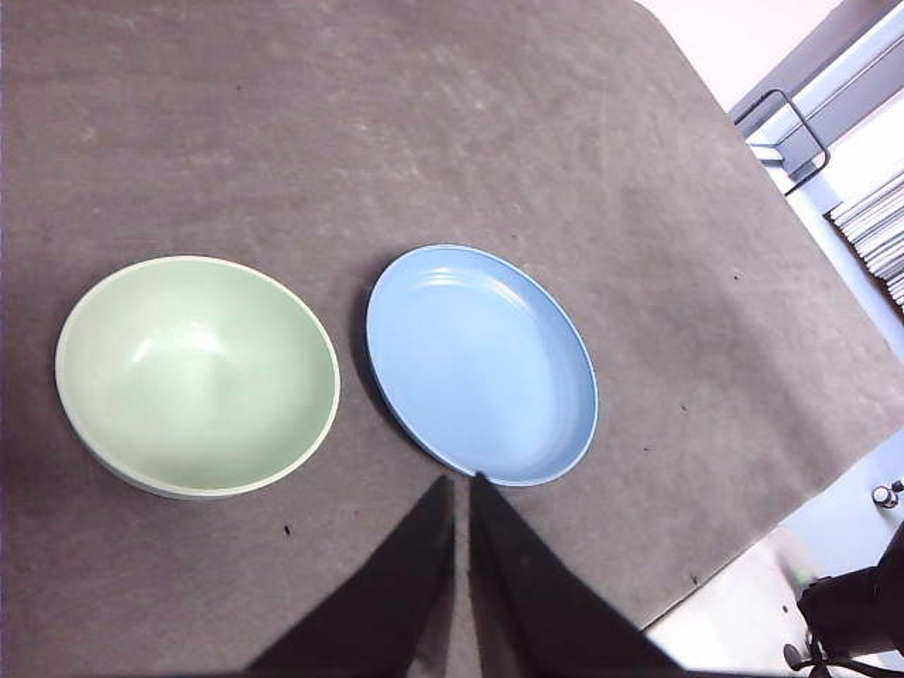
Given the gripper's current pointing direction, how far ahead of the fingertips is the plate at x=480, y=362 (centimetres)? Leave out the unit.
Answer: 35.0
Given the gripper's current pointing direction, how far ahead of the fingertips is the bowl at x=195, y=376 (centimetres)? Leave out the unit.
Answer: 23.8
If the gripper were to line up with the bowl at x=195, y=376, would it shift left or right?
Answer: left
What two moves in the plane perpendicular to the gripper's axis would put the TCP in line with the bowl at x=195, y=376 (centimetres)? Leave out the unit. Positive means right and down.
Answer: [-15.6, 8.0]
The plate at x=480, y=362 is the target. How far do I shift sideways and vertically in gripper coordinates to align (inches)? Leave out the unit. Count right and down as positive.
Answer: [0.5, 4.6]
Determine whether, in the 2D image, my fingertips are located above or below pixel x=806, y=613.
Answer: above
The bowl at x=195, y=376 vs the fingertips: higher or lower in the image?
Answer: higher
